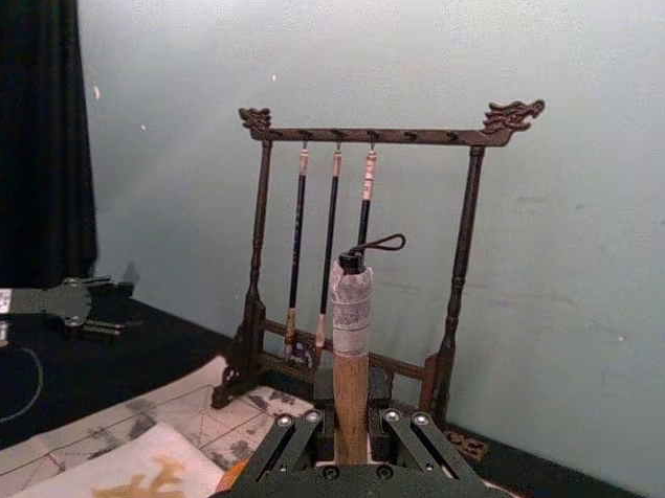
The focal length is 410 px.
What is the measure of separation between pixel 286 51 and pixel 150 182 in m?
0.415

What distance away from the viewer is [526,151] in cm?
45.3

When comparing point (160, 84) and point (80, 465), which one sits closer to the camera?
point (80, 465)

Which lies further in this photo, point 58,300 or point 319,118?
point 319,118

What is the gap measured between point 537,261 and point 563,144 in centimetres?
12.7

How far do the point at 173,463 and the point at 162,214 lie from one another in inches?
21.78

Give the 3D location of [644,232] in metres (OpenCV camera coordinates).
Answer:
(0.305, -0.016, 0.401)

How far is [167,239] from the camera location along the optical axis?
2.739 ft

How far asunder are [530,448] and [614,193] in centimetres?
30.1

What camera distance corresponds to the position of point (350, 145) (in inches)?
22.70

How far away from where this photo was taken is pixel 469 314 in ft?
1.651

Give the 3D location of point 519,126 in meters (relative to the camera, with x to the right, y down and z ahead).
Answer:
(0.162, -0.106, 0.355)

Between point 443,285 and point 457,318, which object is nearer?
point 457,318

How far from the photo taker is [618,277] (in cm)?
41.6

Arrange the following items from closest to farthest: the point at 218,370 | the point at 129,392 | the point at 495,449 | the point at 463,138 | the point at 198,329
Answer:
the point at 463,138, the point at 495,449, the point at 129,392, the point at 218,370, the point at 198,329

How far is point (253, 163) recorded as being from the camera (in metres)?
0.686

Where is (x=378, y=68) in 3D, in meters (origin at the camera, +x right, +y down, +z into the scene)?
(0.061, -0.238, 0.541)

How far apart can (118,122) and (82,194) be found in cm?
20.0

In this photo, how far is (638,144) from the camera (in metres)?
0.398

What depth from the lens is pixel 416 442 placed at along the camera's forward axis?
0.122 meters

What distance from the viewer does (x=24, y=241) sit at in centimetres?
93.8

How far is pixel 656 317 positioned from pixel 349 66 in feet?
1.521

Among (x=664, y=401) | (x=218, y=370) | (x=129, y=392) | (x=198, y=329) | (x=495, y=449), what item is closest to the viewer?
(x=664, y=401)
